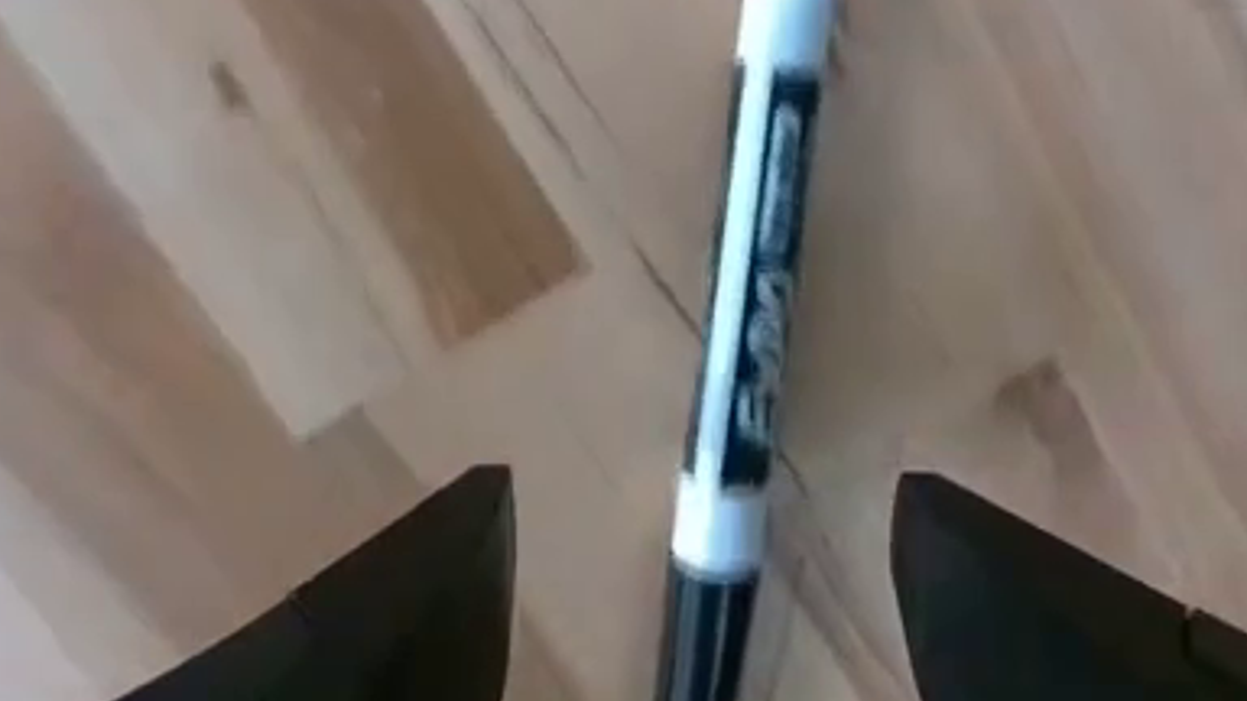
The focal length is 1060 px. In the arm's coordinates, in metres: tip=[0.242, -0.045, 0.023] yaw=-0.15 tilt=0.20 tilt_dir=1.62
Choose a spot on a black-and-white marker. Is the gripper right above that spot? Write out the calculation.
Black-and-white marker: pixel (745, 335)
Where the gripper would land: (721, 482)
Offset right in the image ≈ 0.002 m
Offset up in the image ≈ 0.018 m
Image right, in the arm's axes = (cos(yaw), sin(yaw)) = (cos(-0.15), sin(-0.15)) = (0.989, -0.149)
Image up, in the arm's axes = (-sin(yaw), cos(yaw)) = (0.149, 0.989)
Move = offset right × image right + offset up × image up = 0.002 × (0.989, -0.149) + 0.018 × (0.149, 0.989) = (0.005, 0.018) m
New position = tip + move = (0.242, -0.045) + (0.005, 0.018) = (0.247, -0.027) m
Length of the move = √(0.005² + 0.018²) = 0.019 m
Lined up (within 0.02 m)? 0.019 < 0.02, so yes
